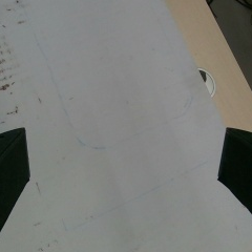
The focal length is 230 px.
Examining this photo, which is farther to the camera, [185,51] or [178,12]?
[178,12]

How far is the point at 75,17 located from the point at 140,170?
226mm

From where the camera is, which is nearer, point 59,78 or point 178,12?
point 59,78

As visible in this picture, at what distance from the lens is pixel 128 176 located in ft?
0.944

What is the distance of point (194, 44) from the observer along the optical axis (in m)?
0.378

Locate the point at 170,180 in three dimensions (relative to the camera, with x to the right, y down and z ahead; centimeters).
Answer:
(5.6, 7.1, 30.1)

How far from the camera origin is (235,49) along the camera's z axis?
122.0 centimetres

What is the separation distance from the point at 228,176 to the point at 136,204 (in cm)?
20.4

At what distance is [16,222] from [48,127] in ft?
0.374

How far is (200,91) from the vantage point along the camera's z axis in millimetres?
338

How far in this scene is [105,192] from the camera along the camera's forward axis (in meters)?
0.277

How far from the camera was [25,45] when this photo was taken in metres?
0.285

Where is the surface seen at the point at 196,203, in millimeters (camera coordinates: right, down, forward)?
(90, 100, 305)

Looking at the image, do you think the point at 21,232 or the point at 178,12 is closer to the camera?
the point at 21,232

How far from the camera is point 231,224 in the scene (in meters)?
0.312

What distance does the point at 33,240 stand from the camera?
0.246 metres

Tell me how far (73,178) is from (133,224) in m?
0.092
